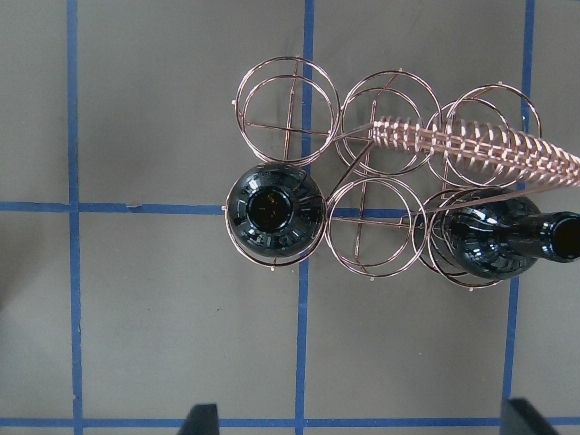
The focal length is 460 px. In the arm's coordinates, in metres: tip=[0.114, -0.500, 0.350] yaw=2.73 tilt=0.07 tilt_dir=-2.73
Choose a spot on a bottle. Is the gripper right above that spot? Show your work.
Bottle: pixel (276, 209)
Where the gripper would land: (319, 279)
Offset right in the picture: about -0.030 m
Offset up in the picture: about 0.072 m
Picture right, in the arm's axes = (cos(yaw), sin(yaw)) = (cos(2.73), sin(2.73)) = (-0.916, 0.400)
Picture up, in the arm's axes = (-sin(yaw), cos(yaw)) = (-0.400, -0.916)
Move = offset right * picture right + offset up * picture up = -0.030 * (-0.916, 0.400) + 0.072 * (-0.400, -0.916) = (-0.001, -0.078) m
Target = tip + move = (0.114, -0.500) + (-0.001, -0.078) = (0.113, -0.578) m
Distance to move = sqrt((-0.001)^2 + (-0.078)^2) = 0.078 m
Lined up (within 0.02 m)? 0.078 >= 0.02, so no
